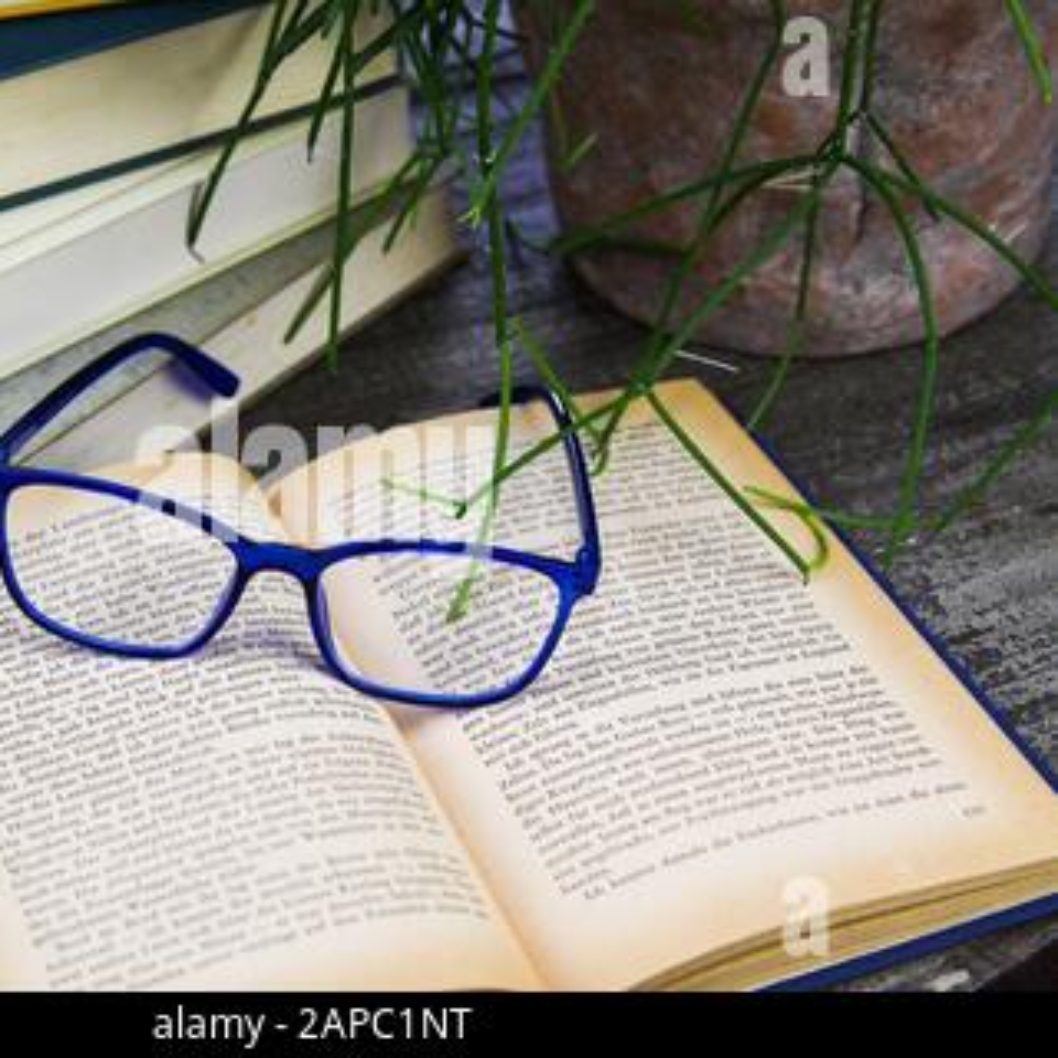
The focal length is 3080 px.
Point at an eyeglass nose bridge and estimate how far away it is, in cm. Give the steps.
Location: (279, 560)
Edges: (236, 550), (322, 567)
Apparent size = √((322 - 236)² + (567 - 550)²) = 88 px
Physical size ≈ 1.9 cm
Distance from the camera = focal length × physical size / apparent size = 3080 × 1.9 / 88 = 66.5 cm
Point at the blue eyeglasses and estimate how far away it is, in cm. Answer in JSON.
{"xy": [209, 567], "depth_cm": 69.6}
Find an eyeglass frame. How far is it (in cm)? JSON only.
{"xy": [262, 550], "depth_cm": 67.7}
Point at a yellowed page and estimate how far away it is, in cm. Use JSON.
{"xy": [140, 781], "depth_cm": 63.4}
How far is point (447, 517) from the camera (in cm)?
70.8
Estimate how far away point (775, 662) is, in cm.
66.8
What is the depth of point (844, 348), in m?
0.785
